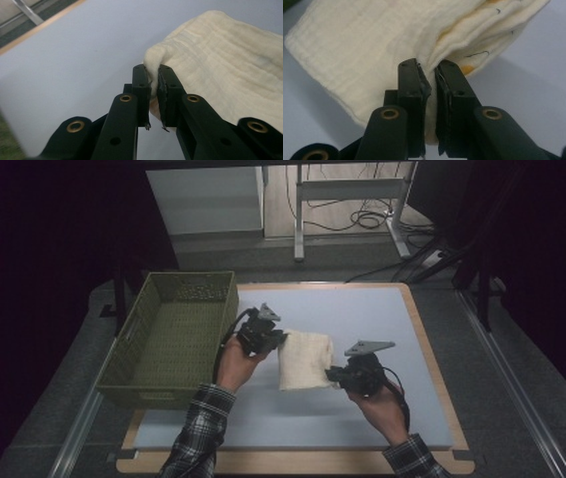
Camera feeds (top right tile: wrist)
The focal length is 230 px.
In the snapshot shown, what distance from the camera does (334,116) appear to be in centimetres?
20.9

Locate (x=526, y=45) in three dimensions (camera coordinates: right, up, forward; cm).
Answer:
(9.8, 3.4, 22.3)

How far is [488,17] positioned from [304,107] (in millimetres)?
192

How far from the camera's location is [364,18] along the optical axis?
0.140 metres

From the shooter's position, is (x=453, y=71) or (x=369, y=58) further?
(x=369, y=58)

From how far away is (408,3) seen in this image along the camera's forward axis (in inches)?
5.35

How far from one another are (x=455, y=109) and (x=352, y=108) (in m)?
0.061

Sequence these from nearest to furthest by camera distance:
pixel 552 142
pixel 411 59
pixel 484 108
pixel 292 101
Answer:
pixel 484 108, pixel 411 59, pixel 552 142, pixel 292 101

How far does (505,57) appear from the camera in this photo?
21.9 cm

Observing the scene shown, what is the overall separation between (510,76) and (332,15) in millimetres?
158

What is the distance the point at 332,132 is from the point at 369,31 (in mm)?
114

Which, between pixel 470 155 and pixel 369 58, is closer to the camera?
pixel 470 155

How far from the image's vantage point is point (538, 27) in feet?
0.760

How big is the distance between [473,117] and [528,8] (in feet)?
0.259

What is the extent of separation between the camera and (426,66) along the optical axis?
0.106 meters

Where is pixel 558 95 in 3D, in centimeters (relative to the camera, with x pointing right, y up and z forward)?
(11.1, -1.3, 19.8)

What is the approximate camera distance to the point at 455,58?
0.122 metres

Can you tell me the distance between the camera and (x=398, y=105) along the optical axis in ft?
0.256

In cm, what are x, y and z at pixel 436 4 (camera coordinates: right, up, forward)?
(0.7, 4.4, 12.9)

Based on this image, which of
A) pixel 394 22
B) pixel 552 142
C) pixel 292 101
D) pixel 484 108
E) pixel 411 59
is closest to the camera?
pixel 484 108

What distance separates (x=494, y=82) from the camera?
0.209 metres

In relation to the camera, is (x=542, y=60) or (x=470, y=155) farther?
(x=542, y=60)

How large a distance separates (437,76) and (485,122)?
32 millimetres
